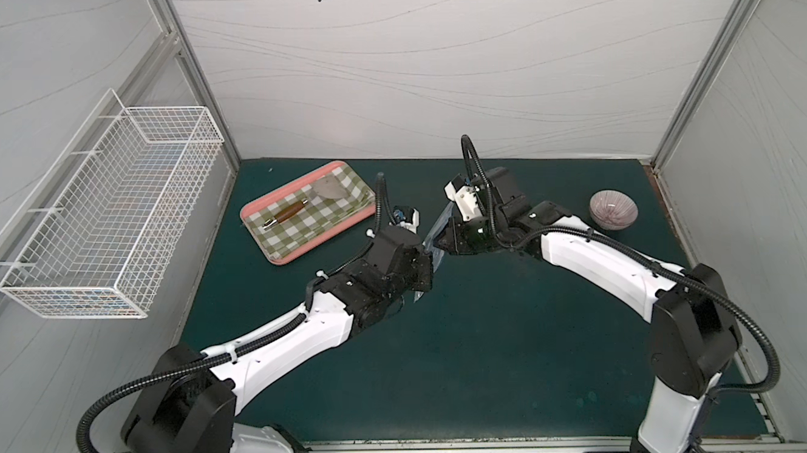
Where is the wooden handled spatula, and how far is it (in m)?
(328, 185), 1.157 m
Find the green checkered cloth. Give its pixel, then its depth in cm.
(319, 205), 113.2 cm
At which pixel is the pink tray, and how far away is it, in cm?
(286, 222), 109.3 cm
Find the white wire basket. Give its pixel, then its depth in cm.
(136, 176), 77.0 cm
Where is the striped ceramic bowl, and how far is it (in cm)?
(612, 210), 111.6 cm
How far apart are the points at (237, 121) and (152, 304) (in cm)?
65.1
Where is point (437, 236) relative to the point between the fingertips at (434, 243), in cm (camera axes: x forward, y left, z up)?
-2.2, -0.6, 1.5
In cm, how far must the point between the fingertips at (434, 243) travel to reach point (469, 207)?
10.7
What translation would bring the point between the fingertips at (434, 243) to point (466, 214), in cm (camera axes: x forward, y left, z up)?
-7.4, -5.7, 5.8
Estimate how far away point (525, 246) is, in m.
0.646
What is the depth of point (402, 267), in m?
0.651
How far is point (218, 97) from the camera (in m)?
1.091
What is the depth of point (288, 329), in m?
0.506
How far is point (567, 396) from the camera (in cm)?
83.9
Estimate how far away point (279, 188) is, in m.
1.160
